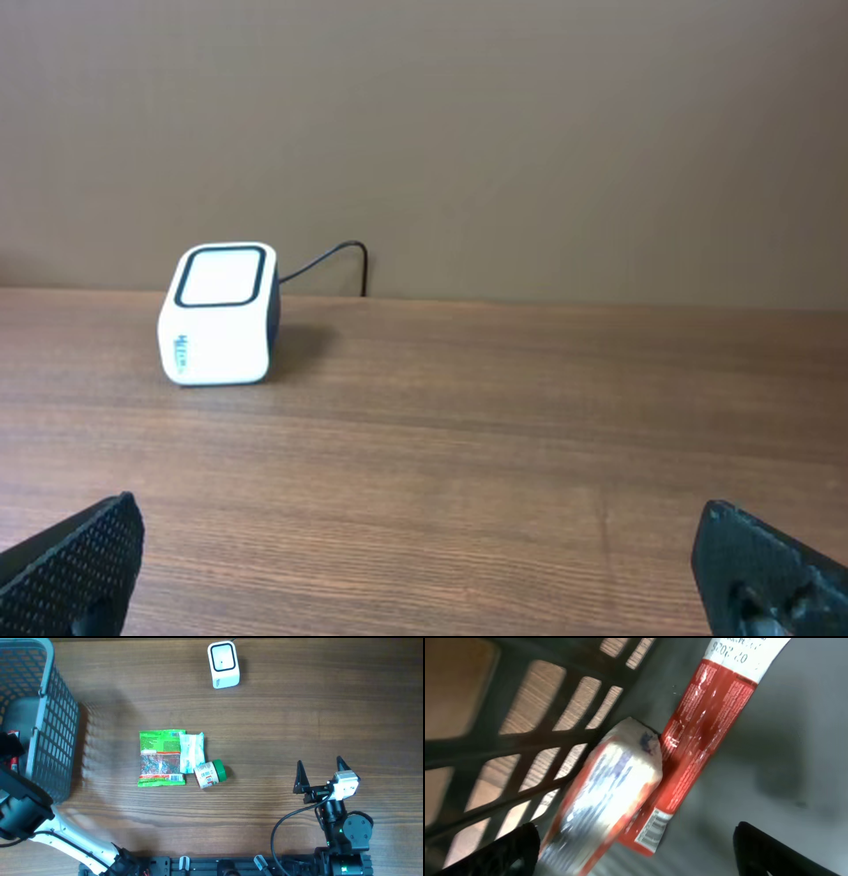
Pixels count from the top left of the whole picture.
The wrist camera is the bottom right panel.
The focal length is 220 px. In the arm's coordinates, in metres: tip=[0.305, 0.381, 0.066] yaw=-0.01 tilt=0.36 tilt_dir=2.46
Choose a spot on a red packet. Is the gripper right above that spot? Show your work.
Red packet: at (709, 723)
Going straight down, the gripper lands at: (650, 804)
Offset right in the picture ≈ 0.029 m
Offset up in the picture ≈ 0.046 m
Picture right, in the arm's axes = (cos(yaw), sin(yaw)) = (cos(-0.01), sin(-0.01)) = (1.000, -0.010)
Picture up, in the arm's axes = (-sin(yaw), cos(yaw)) = (0.010, 1.000)
Move = offset right · picture right + offset up · picture up = 0.029 · (1.000, -0.010) + 0.046 · (0.010, 1.000) = (0.029, 0.046) m
Target = tip + move = (0.305, 0.381) + (0.029, 0.046) = (0.334, 0.427) m
Length of the move = √(0.029² + 0.046²) = 0.054 m
Lined up (within 0.02 m)? 0.054 ≥ 0.02, so no
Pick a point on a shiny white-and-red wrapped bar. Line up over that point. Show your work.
Shiny white-and-red wrapped bar: at (607, 797)
Going straight down, the gripper lands at: (650, 804)
Offset right in the picture ≈ -0.010 m
Offset up in the picture ≈ 0.018 m
Picture right, in the arm's axes = (cos(yaw), sin(yaw)) = (cos(-0.01), sin(-0.01)) = (1.000, -0.010)
Picture up, in the arm's axes = (-sin(yaw), cos(yaw)) = (0.010, 1.000)
Move = offset right · picture right + offset up · picture up = -0.010 · (1.000, -0.010) + 0.018 · (0.010, 1.000) = (-0.010, 0.018) m
Target = tip + move = (0.305, 0.381) + (-0.010, 0.018) = (0.295, 0.399) m
Length of the move = √((-0.010)² + 0.018²) = 0.021 m
Lined up to begin with (within 0.02 m)? 0.021 ≥ 0.02, so no
